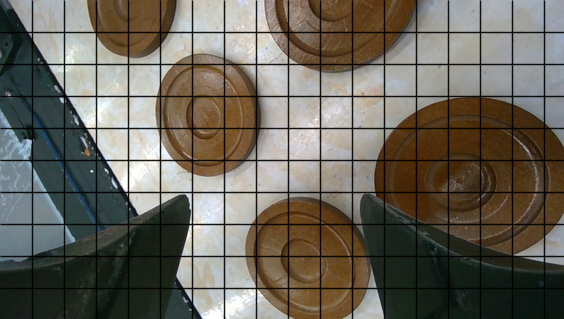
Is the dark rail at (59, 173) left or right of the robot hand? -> Left
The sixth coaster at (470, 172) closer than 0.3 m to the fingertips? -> Yep
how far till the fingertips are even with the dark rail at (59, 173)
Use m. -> About 0.147 m
